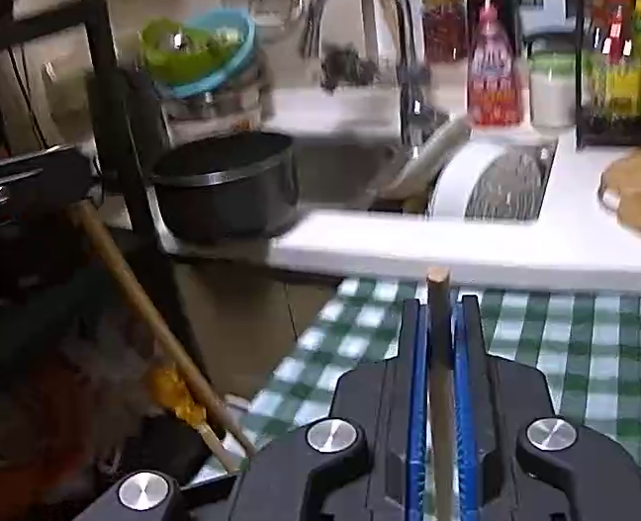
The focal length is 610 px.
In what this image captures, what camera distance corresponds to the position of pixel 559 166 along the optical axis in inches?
37.46

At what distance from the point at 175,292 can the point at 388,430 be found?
97.1cm

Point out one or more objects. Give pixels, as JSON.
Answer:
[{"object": "pale chopstick", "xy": [441, 413]}]

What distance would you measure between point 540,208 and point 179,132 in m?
0.789

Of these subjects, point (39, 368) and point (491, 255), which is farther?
point (39, 368)

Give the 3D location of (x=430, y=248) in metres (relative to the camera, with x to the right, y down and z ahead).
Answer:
(0.145, -0.015, 0.792)

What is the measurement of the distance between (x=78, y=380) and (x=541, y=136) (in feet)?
3.122

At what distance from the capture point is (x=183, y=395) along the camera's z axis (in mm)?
1091

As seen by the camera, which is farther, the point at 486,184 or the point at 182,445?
the point at 182,445

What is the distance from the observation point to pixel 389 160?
1.153 m

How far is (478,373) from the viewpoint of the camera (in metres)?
0.097

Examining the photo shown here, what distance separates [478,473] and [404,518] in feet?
0.041

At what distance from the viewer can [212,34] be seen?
133.3 centimetres

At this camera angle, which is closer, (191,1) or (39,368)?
(39,368)

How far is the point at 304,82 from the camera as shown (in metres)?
1.386

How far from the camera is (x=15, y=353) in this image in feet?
2.460

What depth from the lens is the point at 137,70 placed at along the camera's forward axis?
1023mm

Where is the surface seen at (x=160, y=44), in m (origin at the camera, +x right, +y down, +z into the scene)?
(-0.367, -0.457, 1.252)
